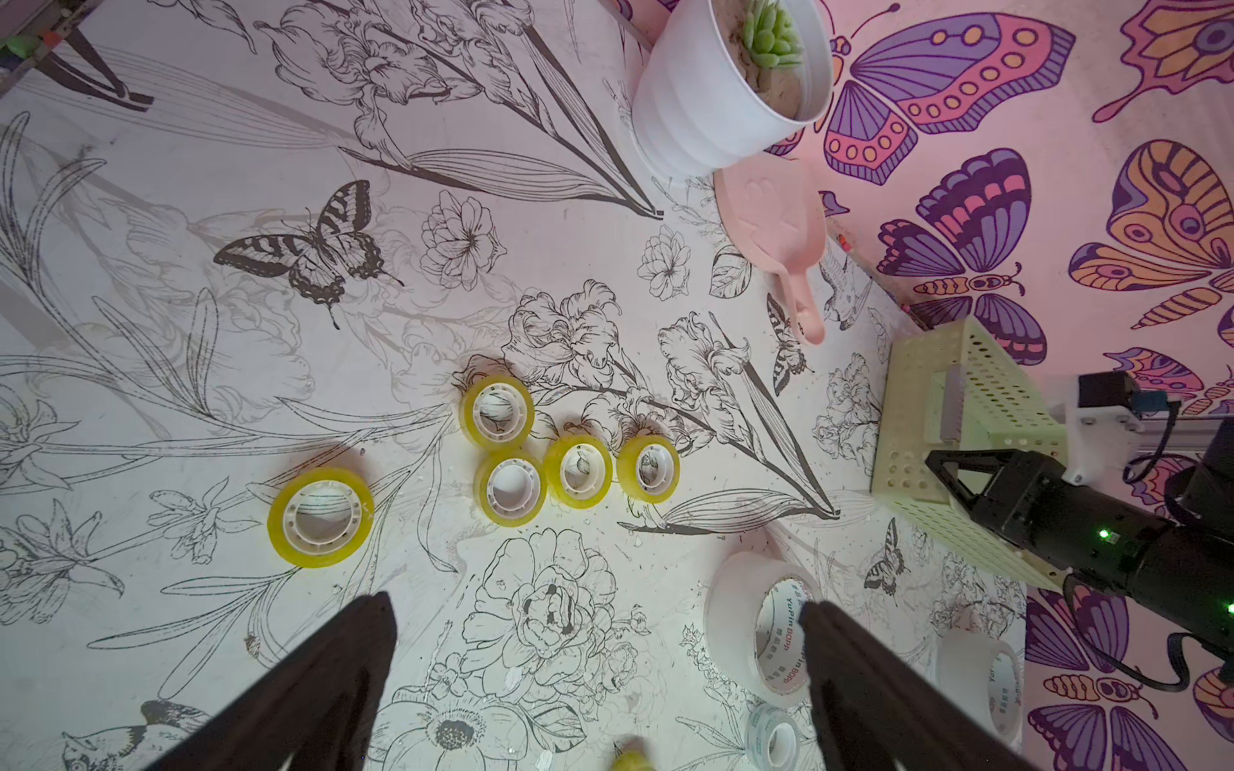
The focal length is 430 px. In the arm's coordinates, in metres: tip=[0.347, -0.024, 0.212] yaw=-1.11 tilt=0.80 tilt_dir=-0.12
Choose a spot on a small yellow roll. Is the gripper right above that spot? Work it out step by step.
Small yellow roll: pixel (499, 426)
Spot straight below the gripper: (437, 517)
Offset right in the image ≈ 0.037 m
Offset up in the image ≈ 0.053 m
Image right, in the arm's axes = (cos(yaw), sin(yaw)) = (cos(-1.11), sin(-1.11)) = (0.445, -0.896)
Image up, in the arm's axes = (-sin(yaw), cos(yaw)) = (0.896, 0.445)
Move = offset right × image right + offset up × image up = 0.037 × (0.445, -0.896) + 0.053 × (0.896, 0.445) = (0.064, -0.010) m
Target = tip + move = (0.347, -0.024) + (0.064, -0.010) = (0.411, -0.034) m
Distance to move = √(0.064² + (-0.010)²) = 0.065 m
Lined up (within 0.02 m)? 0.065 ≥ 0.02, so no
